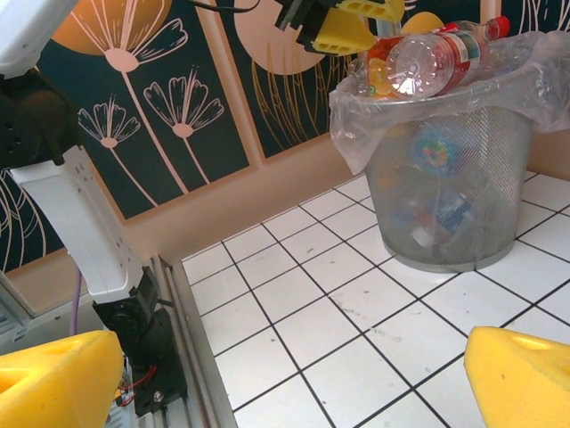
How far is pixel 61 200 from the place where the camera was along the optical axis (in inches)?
15.17

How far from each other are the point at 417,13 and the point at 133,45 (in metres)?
0.613

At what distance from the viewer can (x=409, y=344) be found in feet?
1.485

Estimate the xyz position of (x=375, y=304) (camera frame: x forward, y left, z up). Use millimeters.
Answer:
(523, -135, -129)

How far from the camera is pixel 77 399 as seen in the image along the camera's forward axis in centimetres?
7.5

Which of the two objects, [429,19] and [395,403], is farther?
[429,19]

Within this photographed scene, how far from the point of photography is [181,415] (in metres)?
0.455

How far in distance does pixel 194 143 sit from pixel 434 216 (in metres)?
0.525

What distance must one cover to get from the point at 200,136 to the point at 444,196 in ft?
1.735

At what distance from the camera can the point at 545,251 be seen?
0.519 meters

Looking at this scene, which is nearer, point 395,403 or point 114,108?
point 395,403

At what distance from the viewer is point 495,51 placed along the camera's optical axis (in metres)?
0.498

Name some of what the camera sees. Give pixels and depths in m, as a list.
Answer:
- bin [446,186]: 0.445 m
- top bottle [436,58]: 0.386 m

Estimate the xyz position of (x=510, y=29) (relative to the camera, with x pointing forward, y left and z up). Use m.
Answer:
(0.627, -0.407, 0.338)

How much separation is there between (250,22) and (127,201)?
0.461m

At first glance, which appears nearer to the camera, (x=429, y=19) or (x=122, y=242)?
(x=122, y=242)

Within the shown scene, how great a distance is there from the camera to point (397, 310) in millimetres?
503

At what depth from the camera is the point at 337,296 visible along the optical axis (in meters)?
0.559
